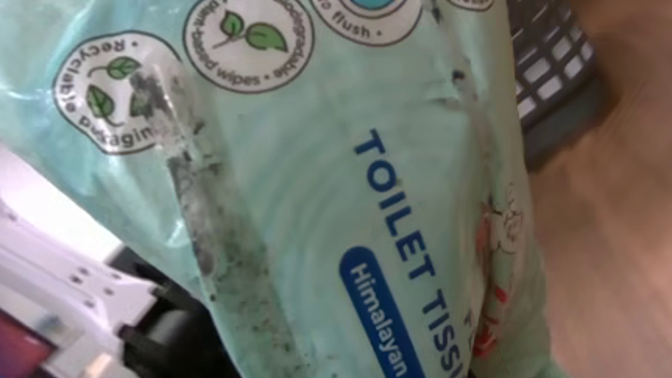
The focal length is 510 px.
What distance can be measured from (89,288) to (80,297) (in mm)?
11

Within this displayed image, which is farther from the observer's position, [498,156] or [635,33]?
[635,33]

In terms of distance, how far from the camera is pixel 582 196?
1.290 ft

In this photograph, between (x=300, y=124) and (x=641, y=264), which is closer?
(x=300, y=124)

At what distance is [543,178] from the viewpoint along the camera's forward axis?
1.507 ft

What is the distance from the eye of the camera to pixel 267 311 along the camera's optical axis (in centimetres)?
6.6

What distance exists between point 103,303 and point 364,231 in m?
0.464

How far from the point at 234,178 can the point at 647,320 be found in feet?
0.925

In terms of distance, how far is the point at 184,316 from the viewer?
0.483m

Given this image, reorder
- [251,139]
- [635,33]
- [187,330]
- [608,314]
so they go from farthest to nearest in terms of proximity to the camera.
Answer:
[635,33]
[187,330]
[608,314]
[251,139]

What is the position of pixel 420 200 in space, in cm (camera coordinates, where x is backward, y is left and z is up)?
(-6.7, -1.1, -0.2)

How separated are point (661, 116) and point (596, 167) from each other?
0.065 m

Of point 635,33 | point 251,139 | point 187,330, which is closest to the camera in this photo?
point 251,139

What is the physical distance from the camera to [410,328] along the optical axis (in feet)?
0.218

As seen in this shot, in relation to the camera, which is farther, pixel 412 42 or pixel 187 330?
pixel 187 330

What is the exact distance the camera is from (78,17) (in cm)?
7.3

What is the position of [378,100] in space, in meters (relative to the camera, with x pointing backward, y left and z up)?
(-0.068, -0.006, 0.012)

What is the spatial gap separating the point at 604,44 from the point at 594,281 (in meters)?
0.378

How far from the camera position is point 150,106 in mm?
67

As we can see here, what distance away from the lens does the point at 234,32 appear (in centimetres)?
6.8

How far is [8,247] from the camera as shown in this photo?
47.5cm

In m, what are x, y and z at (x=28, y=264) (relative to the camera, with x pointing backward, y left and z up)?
(-0.472, 0.269, -0.067)
